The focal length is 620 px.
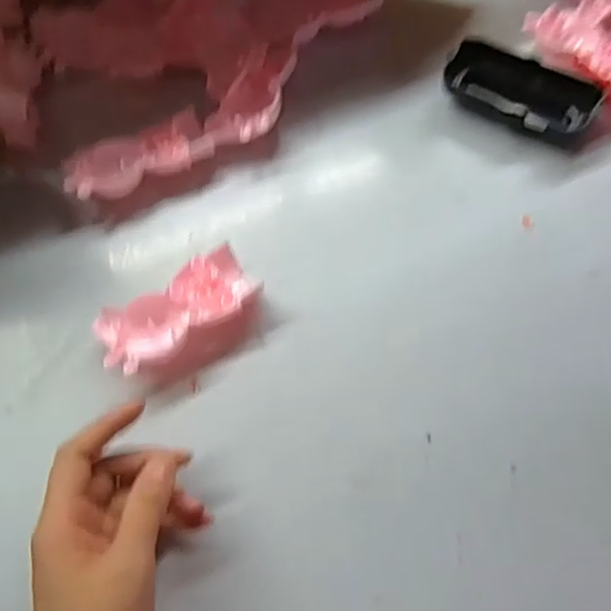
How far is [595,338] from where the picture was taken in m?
0.379

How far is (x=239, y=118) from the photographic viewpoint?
43.6 centimetres

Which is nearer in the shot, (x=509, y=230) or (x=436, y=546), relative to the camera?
(x=436, y=546)

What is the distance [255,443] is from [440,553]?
120mm

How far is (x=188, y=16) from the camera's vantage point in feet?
1.538

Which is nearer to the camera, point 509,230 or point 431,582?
point 431,582

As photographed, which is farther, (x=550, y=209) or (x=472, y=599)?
(x=550, y=209)

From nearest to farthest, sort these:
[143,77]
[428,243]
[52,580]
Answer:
1. [52,580]
2. [428,243]
3. [143,77]

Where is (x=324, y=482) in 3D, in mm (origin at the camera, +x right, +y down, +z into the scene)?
(11, 103, 360)

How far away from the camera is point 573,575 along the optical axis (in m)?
0.326

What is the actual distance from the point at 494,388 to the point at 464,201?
0.135m

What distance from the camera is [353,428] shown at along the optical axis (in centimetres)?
36.9

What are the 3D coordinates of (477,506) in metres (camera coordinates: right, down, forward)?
(0.096, 0.112, 0.346)

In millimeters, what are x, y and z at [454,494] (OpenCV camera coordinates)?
(84, 107, 350)

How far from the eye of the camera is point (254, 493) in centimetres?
35.7

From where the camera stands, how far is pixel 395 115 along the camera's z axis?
18.14 inches

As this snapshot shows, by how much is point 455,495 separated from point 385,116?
273 mm

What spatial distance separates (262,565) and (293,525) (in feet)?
0.088

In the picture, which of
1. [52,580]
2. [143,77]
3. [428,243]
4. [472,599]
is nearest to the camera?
[52,580]

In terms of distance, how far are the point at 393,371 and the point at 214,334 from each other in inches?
4.40

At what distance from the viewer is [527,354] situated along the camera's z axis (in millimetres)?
374

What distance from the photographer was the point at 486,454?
35.5 cm

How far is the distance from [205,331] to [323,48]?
0.255m
